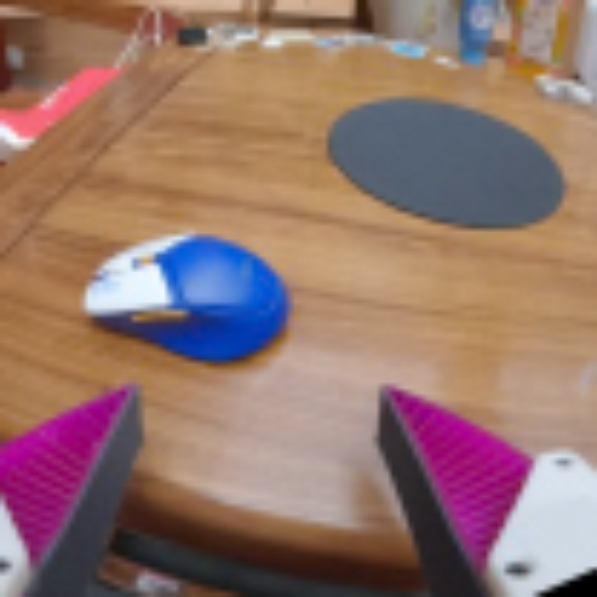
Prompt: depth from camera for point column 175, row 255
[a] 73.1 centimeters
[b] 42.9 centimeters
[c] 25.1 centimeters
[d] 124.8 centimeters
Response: c

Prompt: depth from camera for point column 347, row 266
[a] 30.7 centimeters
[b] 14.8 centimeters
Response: a

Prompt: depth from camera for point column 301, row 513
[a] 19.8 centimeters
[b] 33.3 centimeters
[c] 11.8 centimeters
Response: a

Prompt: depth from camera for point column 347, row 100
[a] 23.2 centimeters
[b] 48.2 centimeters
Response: b

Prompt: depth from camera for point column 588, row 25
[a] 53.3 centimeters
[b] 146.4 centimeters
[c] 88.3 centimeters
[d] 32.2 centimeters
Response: a

